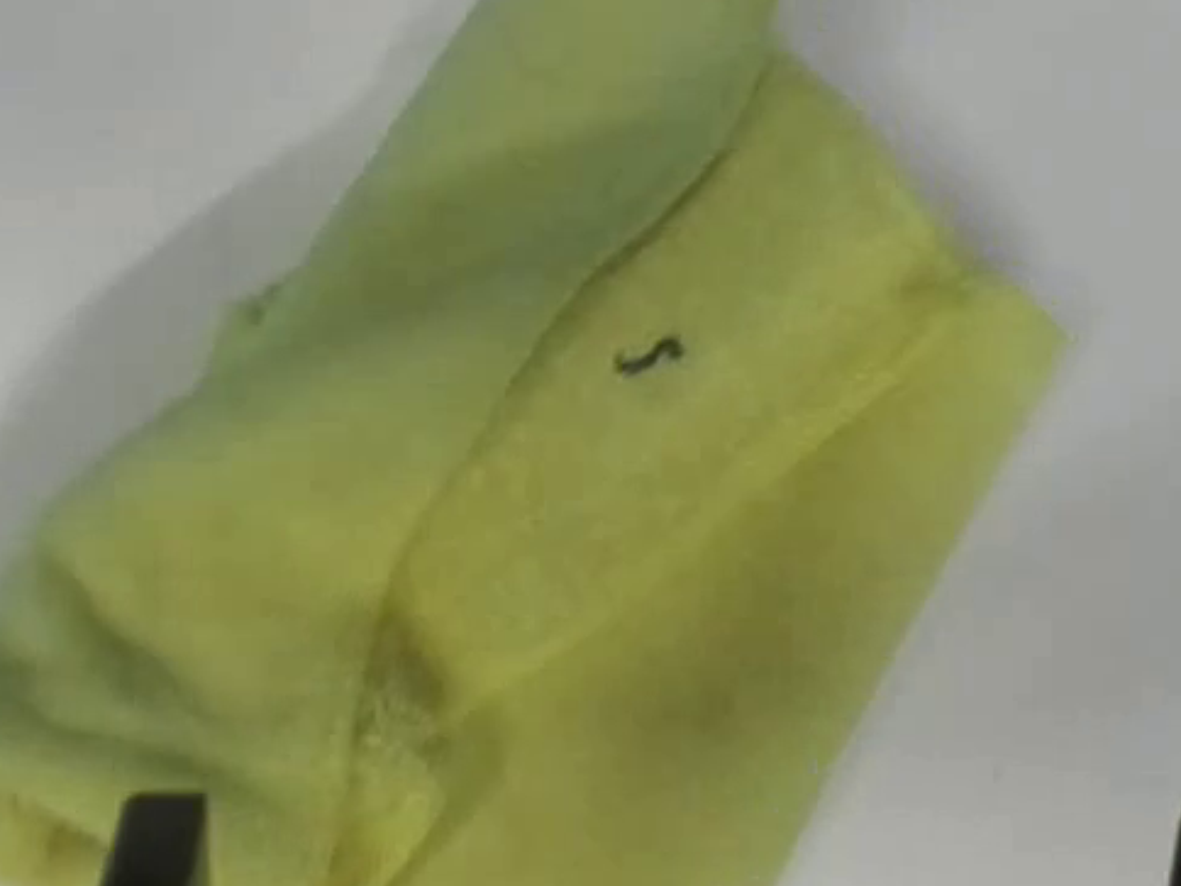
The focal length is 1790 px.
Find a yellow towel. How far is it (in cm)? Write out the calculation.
Position in the image: (496, 577)
Edge pixels: (239, 307), (830, 771)
Apparent span = √((830 - 239)² + (771 - 307)²) = 751 px
True span ≈ 12.7 cm
Depth = focal length × true span / apparent span = 1790 × 12.7 / 751 = 30.3 cm
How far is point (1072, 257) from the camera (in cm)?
28.9
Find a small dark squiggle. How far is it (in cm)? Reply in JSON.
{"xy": [650, 357], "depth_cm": 27.5}
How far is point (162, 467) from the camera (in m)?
0.28
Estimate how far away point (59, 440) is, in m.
0.31
